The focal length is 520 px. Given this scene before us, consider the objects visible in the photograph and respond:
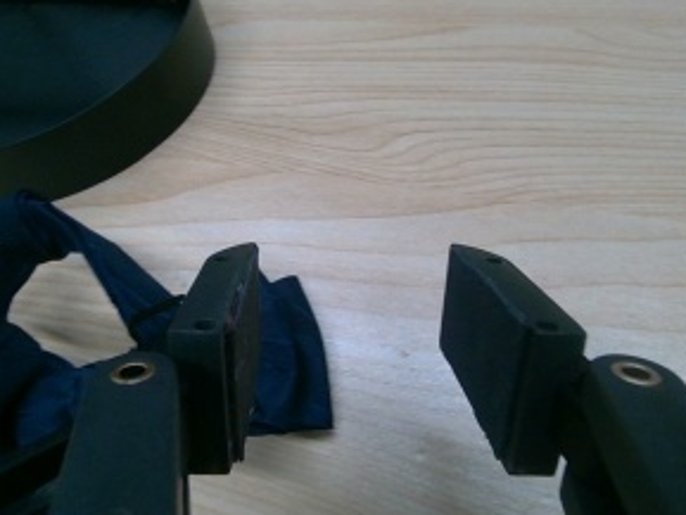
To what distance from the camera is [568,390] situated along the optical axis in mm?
76

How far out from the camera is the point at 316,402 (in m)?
0.135

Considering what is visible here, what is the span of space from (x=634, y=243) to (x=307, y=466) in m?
0.115

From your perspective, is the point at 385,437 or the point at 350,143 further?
the point at 350,143

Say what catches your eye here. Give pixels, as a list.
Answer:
- bow tie (1, 361)

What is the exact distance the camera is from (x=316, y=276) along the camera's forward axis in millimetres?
163

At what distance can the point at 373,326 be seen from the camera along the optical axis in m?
0.151

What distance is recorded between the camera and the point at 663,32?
21.1 cm

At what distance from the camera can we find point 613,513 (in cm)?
6.3

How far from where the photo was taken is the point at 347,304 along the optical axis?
6.15 inches

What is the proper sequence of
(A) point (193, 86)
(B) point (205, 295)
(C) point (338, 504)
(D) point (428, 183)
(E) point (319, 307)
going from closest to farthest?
(B) point (205, 295) < (C) point (338, 504) < (E) point (319, 307) < (D) point (428, 183) < (A) point (193, 86)

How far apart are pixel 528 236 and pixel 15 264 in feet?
0.517

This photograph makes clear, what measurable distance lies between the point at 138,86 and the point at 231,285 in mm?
133

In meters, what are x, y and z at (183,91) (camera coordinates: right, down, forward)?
(-0.066, -0.068, 0.209)

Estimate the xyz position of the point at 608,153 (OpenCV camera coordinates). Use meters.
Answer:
(0.089, -0.035, 0.179)

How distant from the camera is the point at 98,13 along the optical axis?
0.274m

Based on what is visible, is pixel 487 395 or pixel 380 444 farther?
pixel 380 444

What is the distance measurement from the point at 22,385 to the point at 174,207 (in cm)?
8.2
